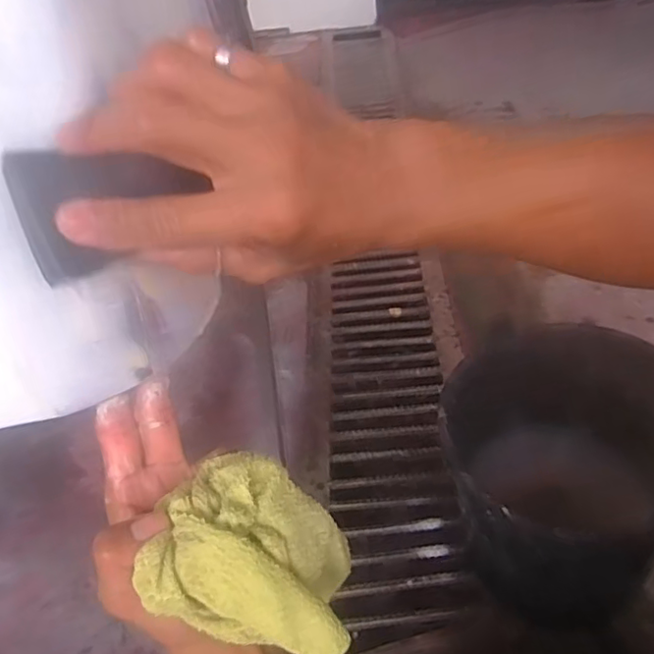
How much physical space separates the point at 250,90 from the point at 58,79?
0.279 ft

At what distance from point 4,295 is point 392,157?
0.623 feet

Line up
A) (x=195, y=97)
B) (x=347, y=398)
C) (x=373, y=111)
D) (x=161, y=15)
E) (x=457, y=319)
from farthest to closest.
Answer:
1. (x=373, y=111)
2. (x=457, y=319)
3. (x=347, y=398)
4. (x=161, y=15)
5. (x=195, y=97)

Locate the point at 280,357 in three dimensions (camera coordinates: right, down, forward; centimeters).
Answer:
(-9.5, 6.5, 123.6)

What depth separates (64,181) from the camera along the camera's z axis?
272mm

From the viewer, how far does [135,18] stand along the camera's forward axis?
0.319 metres

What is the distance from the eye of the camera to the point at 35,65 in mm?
260

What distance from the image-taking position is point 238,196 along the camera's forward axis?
0.245 metres

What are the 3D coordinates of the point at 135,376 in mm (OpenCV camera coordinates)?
(-102, 27, 322)

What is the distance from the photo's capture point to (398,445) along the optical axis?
1057 mm

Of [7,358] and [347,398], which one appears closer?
[7,358]

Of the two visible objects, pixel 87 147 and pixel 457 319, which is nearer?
pixel 87 147

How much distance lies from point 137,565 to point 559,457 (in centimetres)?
72.4

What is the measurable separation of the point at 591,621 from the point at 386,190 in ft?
2.589

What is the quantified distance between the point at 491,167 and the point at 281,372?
91.6 cm

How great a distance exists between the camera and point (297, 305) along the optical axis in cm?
137.5

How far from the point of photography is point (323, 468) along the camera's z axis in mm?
1021

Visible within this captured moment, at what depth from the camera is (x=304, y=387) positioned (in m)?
1.129

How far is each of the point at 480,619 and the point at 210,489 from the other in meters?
0.644

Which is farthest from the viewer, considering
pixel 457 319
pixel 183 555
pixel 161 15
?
pixel 457 319

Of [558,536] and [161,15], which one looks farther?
[558,536]

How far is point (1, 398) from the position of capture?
0.997ft

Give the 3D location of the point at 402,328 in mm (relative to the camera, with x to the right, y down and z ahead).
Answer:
(163, 4, 1293)
